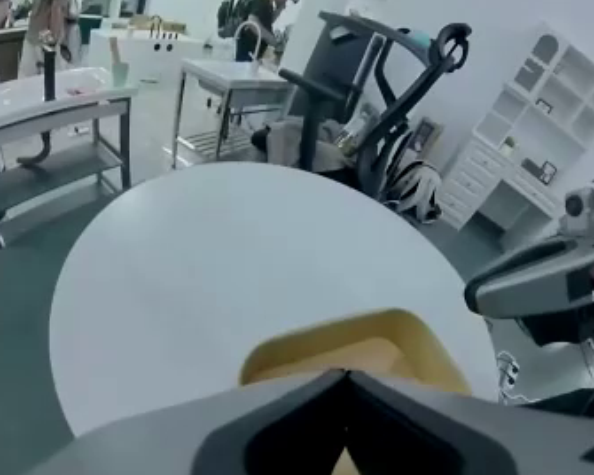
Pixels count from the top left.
Query: Hey, which is nearer the camera, point column 96, row 286 or point column 575, row 234?
Result: Point column 575, row 234.
Query: Does point column 523, row 149 appear closer to the camera than point column 181, row 341 in this picture?
Result: No.
Query: Please compute the straight-line distance between point column 382, row 319 and point column 523, row 149. [cm]
Result: Roughly 272.6 centimeters.
Query: Give an estimate of the distance between point column 125, row 215 and point column 210, row 296. [cm]
Result: Roughly 13.8 centimeters.
Query: Give an estimate of the distance between point column 96, row 286 and point column 181, row 341. [cm]
Result: Roughly 9.1 centimeters.
Query: For this image, determine the depth of point column 210, row 296. [cm]
Result: Roughly 25.0 centimeters.
Query: i need the depth for point column 382, row 319
[cm]
Result: Roughly 22.7 centimeters.
Query: What's the distance from my viewpoint to point column 125, row 215? [cm]
Result: Roughly 28.0 centimeters.
